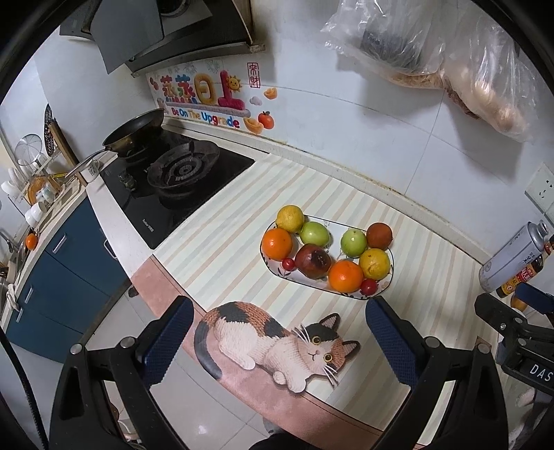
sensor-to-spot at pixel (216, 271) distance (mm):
432
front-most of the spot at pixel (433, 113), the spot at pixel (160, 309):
spot at pixel (433, 113)
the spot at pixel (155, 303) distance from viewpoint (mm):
391
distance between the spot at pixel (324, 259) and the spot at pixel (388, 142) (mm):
303
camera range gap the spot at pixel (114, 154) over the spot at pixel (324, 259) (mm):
453
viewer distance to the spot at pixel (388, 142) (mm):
400
